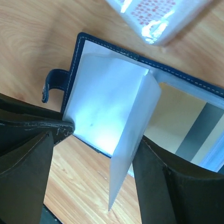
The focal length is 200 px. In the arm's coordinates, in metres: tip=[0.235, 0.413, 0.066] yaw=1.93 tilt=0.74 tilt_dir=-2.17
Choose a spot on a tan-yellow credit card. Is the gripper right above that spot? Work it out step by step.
Tan-yellow credit card: pixel (180, 123)
Going straight down, the gripper lands at: (105, 118)
Error right in the picture ~ 0.062 m
Error up in the picture ~ 0.003 m
Picture right, in the arm's axes = (cos(yaw), sin(yaw)) = (cos(1.93), sin(1.93)) = (-0.352, 0.936)
Picture up, in the arm's axes = (-sin(yaw), cos(yaw)) = (-0.936, -0.352)
Move = error right * picture right + error up * picture up = 0.062 * (-0.352, 0.936) + 0.003 * (-0.936, -0.352) = (-0.025, 0.057) m
Goal = tip + move = (0.235, 0.413) + (-0.025, 0.057) = (0.210, 0.470) m
Length of the move = sqrt((-0.025)**2 + 0.057**2) = 0.062 m
Lined up (within 0.02 m)? 0.062 >= 0.02, so no
